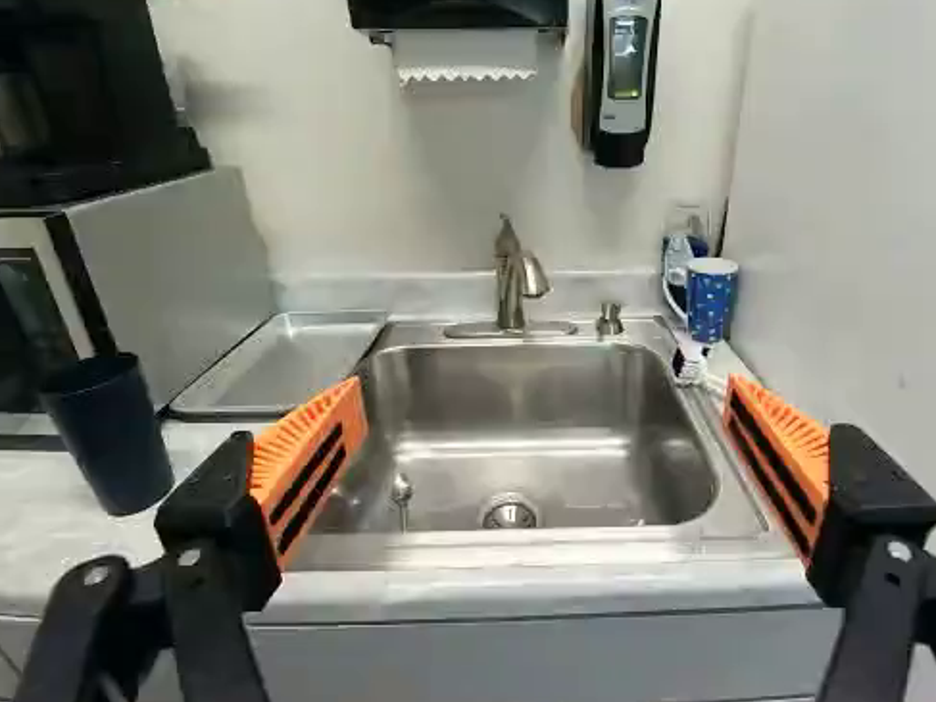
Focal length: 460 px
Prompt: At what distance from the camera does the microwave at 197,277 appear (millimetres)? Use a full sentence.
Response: Looking through the camera, the microwave at 197,277 is about 710 millimetres away.

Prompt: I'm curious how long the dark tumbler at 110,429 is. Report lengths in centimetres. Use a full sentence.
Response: Measured along its longest side, the dark tumbler at 110,429 is about 18.2 centimetres.

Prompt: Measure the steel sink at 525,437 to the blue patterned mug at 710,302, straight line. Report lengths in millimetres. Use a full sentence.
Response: Measured in 3D, the distance from the steel sink at 525,437 to the blue patterned mug at 710,302 is 427 millimetres.

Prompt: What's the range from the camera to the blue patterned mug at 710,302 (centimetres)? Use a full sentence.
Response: The blue patterned mug at 710,302 appears at a camera distance of 80.7 centimetres.

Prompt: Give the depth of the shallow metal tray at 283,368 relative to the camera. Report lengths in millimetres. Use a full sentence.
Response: The shallow metal tray at 283,368 is at a depth of 783 millimetres.

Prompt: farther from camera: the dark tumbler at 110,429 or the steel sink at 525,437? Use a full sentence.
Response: Of the dark tumbler at 110,429 and the steel sink at 525,437, the camera is farther from the steel sink.

